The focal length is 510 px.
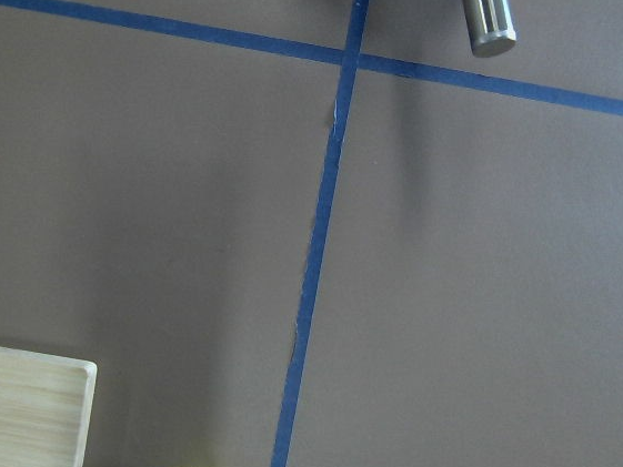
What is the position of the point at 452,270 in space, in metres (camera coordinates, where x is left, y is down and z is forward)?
(-0.095, 0.025, 0.348)

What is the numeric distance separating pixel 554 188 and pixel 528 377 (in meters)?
0.13

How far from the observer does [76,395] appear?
0.33 m

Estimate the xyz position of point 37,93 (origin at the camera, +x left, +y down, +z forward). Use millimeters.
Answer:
(181, -93, 333)

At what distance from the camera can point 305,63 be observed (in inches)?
13.40

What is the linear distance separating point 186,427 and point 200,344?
56mm

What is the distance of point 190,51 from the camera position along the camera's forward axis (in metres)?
0.34

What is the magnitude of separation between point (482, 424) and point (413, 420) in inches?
1.85

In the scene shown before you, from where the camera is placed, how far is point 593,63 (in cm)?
35.0

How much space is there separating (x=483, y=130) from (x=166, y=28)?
0.22m

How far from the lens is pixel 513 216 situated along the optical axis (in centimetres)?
35.0

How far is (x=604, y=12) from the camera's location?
34.9cm

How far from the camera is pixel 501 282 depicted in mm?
350

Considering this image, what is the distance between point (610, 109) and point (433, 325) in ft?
0.62

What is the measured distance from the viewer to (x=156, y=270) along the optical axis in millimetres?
340

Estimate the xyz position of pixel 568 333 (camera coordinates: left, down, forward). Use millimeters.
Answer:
(-174, 68, 353)

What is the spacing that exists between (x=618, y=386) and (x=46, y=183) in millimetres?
409

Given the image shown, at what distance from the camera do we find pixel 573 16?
0.35 meters
